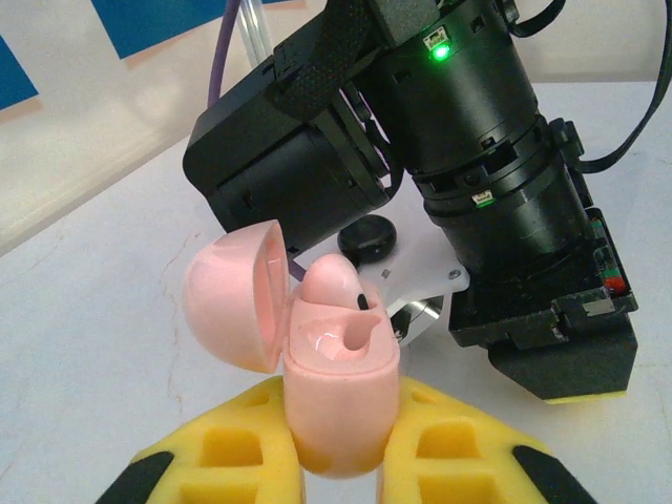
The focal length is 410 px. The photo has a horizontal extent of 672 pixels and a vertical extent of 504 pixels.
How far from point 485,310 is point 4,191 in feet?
1.86

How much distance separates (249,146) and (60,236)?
44.2 centimetres

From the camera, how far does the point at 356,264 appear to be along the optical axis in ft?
1.10

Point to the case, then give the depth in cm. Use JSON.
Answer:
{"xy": [341, 394], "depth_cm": 6.3}

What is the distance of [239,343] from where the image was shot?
0.227 feet

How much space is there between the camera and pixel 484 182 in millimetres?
153

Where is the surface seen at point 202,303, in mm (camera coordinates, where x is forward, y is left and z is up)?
(68, 22, -9)

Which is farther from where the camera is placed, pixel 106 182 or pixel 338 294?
pixel 106 182

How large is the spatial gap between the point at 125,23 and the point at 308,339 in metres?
0.67

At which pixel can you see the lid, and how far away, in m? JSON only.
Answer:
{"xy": [233, 295], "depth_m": 0.066}

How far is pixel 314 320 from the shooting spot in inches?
3.13

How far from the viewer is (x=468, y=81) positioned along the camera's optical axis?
0.14m

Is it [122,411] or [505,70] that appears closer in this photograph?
[505,70]

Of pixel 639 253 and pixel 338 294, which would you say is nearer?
pixel 338 294

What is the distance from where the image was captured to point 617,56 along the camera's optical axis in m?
0.54

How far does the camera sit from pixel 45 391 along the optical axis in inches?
11.76

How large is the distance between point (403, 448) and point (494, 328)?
113 mm

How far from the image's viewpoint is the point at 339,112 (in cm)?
14.5

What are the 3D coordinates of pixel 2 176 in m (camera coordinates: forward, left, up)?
(0.484, 0.396, 0.086)
